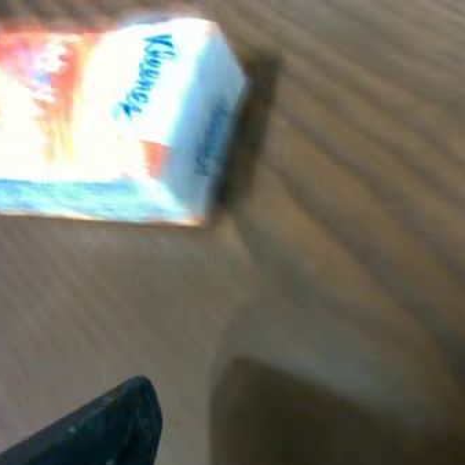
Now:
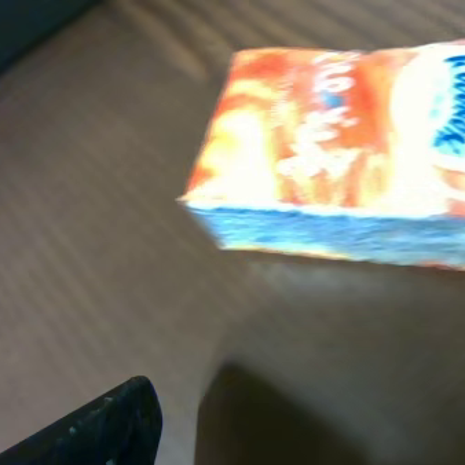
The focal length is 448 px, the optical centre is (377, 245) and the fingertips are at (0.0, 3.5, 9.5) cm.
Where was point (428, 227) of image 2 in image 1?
[117, 189]
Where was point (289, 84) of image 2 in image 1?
[15, 66]
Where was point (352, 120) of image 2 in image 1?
[53, 96]
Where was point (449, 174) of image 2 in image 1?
[123, 141]
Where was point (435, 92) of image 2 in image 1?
[129, 71]
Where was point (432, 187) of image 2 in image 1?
[108, 154]
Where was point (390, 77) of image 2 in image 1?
[91, 57]
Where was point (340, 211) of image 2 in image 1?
[39, 177]
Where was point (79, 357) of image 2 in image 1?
out of view
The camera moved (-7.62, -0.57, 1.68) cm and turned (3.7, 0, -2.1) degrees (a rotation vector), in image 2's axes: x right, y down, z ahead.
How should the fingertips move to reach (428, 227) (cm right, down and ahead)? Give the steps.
Match in image 1: (117, 189)
Lens distortion: small
With the camera's turn undone = (117, 189) rotated by (-3.7, 0, 2.1) degrees = (120, 209)
Parallax in x = 120 - 428 = -308 px
Pixels from centre = 120 - 377 = -257 px
Depth = (focal length * move right - pixels from centre * move ahead) / parallax = (448 * (-7.62) - (-257) * 1.68) / (-308) = (-3413.76 - (-431.76)) / (-308) = -2982 / (-308) = 9.7 cm
Right of the camera = (x - centre x) * depth / focal length = (428 - 377) * 9.7 / 448 = 1.1 cm
Down from the camera = (y - centre y) * depth / focal length = (227 - 245) * 9.7 / 448 = -0.4 cm
Offset = (right, down, depth) - fingertips = (1.1, -0.4, 9.7) - (0.0, 3.5, 9.5) = (1.1, -3.9, 0.2) cm
Between the fingers? no
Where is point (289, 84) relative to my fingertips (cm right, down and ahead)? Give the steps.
Match in image 1: (15, 66)
Lens distortion: small
With the camera's turn undone = (15, 66) rotated by (-3.7, 0, 2.1) degrees = (30, 86)
Parallax in x = 30 - 289 = -259 px
Pixels from centre = 30 - 377 = -347 px
Depth = (focal length * move right - pixels from centre * move ahead) / parallax = (448 * (-7.62) - (-347) * 1.68) / (-259) = (-3413.76 - (-582.96)) / (-259) = -2830.8 / (-259) = 10.9 cm
Right of the camera = (x - centre x) * depth / focal length = (289 - 377) * 10.9 / 448 = -2.1 cm
Down from the camera = (y - centre y) * depth / focal length = (84 - 245) * 10.9 / 448 = -3.9 cm
Offset = (right, down, depth) - fingertips = (-2.1, -3.9, 10.9) - (0.0, 3.5, 9.5) = (-2.1, -7.4, 1.4) cm
Between the fingers? no
